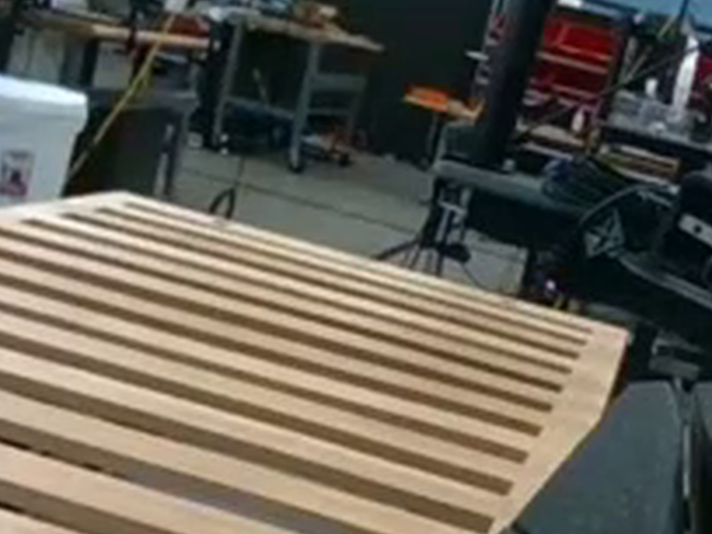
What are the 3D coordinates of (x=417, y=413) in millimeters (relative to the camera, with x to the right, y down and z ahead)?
(19, 42, 330)

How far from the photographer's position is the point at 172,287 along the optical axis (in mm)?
409

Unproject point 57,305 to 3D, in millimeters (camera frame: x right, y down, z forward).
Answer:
(-87, 11, 364)

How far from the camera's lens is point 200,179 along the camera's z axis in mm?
5028

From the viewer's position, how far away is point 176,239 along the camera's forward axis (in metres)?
0.484

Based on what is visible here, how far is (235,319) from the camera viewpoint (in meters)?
0.394

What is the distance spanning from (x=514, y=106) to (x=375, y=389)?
97.1cm

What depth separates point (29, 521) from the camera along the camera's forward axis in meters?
0.220

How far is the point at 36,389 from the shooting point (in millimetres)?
294

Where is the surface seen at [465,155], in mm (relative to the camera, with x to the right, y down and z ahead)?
(131, -130, 1308)

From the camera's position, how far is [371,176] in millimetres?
5429

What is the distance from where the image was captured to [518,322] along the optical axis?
0.478m

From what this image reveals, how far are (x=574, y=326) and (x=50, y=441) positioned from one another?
28.2cm

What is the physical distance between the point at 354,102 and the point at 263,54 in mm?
471

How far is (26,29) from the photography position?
179.57 inches

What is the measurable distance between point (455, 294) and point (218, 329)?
0.518 feet
